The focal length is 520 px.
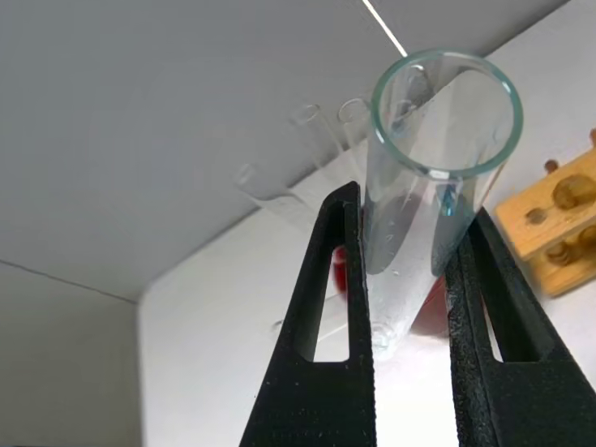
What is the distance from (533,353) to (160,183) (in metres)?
0.450

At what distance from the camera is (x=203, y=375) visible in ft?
1.663

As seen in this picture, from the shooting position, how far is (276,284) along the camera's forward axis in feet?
1.622

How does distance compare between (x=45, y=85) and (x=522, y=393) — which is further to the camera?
(x=45, y=85)

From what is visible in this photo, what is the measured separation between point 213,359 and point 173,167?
0.602 feet

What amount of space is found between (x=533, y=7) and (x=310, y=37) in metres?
0.193

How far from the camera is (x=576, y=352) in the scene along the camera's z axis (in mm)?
313

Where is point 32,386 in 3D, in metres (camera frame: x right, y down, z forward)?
(-0.354, 0.219, 0.743)

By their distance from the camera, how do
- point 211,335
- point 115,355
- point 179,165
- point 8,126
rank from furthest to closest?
point 115,355 > point 211,335 > point 179,165 > point 8,126

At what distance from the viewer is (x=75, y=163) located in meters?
0.457

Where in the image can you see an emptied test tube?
[436,174]

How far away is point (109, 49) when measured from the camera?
383 millimetres

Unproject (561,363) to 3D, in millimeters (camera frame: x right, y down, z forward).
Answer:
(40, 21, 76)

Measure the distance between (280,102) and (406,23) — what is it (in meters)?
0.123

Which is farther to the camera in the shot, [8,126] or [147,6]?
[8,126]

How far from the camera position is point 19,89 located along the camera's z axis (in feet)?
1.294

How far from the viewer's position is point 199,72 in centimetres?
41.2

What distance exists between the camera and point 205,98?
43.2cm
